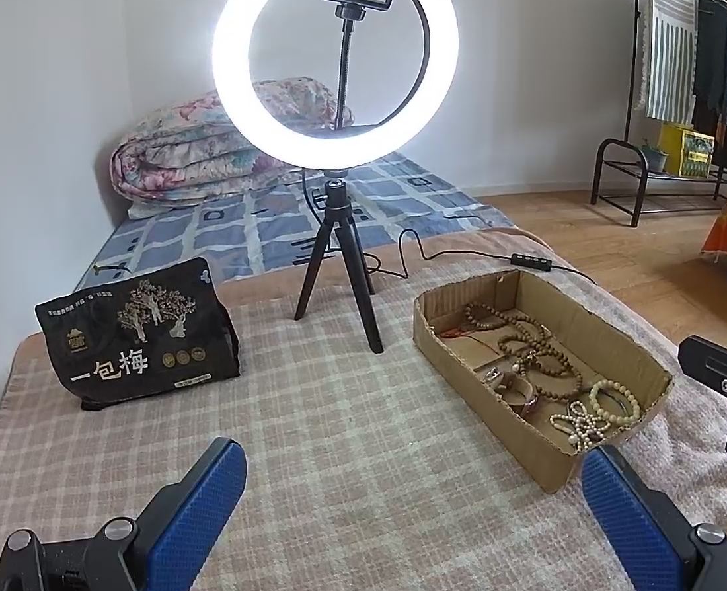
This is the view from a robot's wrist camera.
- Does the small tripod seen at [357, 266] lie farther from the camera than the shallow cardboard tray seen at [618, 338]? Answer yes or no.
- Yes
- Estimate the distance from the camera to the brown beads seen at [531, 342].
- 43.9 cm.
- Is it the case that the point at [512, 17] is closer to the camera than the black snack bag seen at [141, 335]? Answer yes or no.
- No
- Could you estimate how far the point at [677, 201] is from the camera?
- 193.2 cm.
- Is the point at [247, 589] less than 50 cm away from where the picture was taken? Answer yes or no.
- Yes
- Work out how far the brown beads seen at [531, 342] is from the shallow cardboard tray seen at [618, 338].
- ~10.3 cm
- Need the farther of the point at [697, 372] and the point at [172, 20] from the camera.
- The point at [172, 20].
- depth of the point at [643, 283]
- Depth: 118.0 cm.
